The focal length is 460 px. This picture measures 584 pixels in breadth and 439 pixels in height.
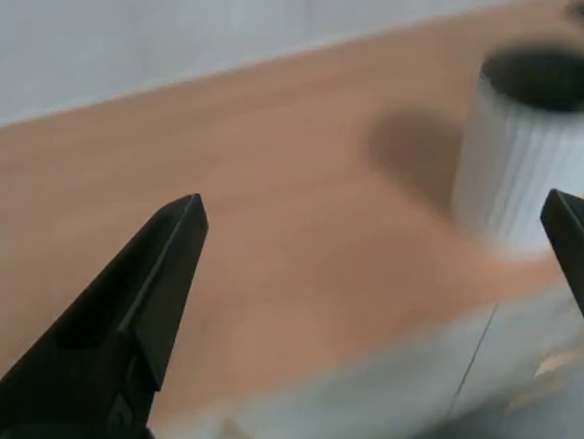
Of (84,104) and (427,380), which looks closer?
(427,380)

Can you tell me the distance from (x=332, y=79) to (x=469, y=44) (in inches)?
10.69

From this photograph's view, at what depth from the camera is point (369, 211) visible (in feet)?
1.961

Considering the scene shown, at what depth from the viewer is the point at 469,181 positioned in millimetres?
498

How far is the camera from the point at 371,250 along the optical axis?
55.9 cm

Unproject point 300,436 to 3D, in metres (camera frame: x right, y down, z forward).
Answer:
(0.013, 0.312, 0.651)

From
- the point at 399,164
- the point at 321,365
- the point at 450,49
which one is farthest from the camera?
the point at 450,49

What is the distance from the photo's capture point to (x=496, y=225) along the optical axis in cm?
48.4

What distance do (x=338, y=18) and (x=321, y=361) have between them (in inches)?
24.82

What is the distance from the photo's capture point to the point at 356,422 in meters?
0.722

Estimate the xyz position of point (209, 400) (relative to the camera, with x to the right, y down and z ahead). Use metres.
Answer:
(-0.083, 0.184, 0.471)

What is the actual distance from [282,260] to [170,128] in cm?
32.6

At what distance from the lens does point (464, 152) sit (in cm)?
49.1

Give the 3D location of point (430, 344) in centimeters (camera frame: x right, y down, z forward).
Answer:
(15.5, 13.9, 49.3)

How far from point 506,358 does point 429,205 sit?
1.204 ft

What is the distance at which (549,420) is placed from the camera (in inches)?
45.10

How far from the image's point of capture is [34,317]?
0.564 metres

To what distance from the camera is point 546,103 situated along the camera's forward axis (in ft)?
1.356

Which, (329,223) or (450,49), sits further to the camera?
(450,49)

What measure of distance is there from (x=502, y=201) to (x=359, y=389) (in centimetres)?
27.9

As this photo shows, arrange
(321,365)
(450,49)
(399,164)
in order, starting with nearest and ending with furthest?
(321,365), (399,164), (450,49)

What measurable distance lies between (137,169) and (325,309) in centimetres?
36.8

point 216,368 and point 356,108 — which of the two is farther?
point 356,108
